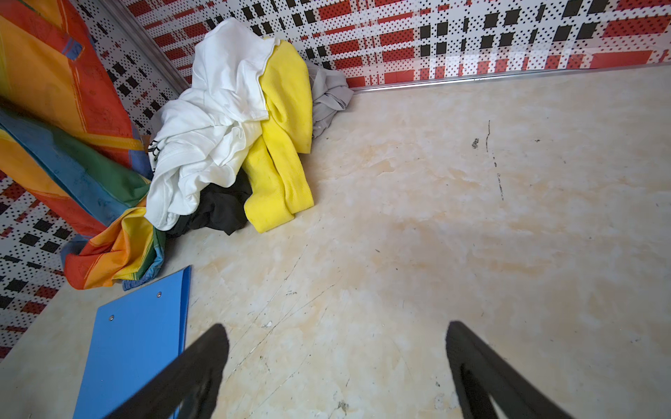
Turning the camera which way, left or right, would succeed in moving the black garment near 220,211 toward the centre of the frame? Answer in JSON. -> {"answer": "left"}
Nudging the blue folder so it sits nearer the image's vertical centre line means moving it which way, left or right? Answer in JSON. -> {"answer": "right"}
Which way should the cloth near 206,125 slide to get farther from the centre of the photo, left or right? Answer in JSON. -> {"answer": "left"}
